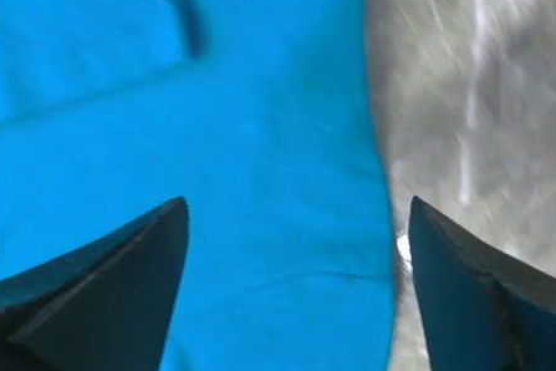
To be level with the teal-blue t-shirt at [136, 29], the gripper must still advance 3.7 in.
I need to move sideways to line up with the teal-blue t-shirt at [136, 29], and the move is 2.9 in to the left.
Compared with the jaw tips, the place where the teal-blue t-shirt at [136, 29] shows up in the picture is higher.
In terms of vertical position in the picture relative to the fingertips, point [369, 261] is further down.
